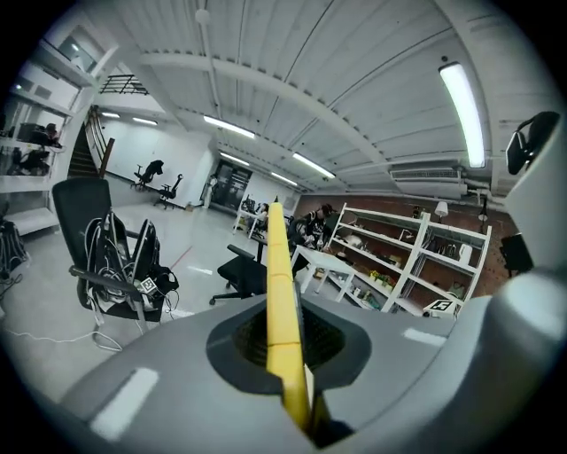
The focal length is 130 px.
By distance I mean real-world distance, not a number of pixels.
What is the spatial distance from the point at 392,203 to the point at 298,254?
2.59 meters

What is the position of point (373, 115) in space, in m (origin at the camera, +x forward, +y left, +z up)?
(1.315, -1.260, 1.521)

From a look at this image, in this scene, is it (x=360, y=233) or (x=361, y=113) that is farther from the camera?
(x=360, y=233)

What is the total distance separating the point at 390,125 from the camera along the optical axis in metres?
1.30

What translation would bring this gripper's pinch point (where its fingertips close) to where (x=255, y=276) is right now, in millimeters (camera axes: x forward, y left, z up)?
(1137, 268, -443)

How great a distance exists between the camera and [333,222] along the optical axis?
400.9cm

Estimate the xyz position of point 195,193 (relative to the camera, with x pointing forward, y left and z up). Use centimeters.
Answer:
(447.9, 328.8, 120.8)

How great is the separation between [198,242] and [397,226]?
4.10 m

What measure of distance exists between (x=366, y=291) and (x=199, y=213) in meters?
5.51

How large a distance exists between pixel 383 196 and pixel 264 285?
3.50m

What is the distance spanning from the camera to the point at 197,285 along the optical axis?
1.34 m

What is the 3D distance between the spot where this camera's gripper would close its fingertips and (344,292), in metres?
2.16

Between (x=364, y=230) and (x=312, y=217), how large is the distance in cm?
131.0

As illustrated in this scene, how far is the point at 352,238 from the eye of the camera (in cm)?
276.0

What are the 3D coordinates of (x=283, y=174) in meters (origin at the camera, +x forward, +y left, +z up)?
(5.296, -0.073, 2.119)

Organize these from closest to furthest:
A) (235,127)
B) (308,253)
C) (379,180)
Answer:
(308,253) < (235,127) < (379,180)

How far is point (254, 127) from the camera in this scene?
112.25 inches

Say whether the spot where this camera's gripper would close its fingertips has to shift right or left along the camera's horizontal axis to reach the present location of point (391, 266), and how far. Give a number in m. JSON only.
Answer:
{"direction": "right", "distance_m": 1.755}

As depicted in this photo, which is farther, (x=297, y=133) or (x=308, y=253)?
(x=297, y=133)

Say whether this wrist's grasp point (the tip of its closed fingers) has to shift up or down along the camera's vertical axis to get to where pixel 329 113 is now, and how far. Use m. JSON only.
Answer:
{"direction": "up", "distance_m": 1.741}

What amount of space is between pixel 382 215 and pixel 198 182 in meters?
5.65

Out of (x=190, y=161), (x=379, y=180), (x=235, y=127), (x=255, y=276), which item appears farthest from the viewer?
(x=190, y=161)

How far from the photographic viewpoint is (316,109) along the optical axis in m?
1.55

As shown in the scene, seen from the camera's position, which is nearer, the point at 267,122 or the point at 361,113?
the point at 361,113

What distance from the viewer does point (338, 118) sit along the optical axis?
164.3cm

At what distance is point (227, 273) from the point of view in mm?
1103

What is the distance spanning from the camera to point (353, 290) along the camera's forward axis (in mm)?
2436
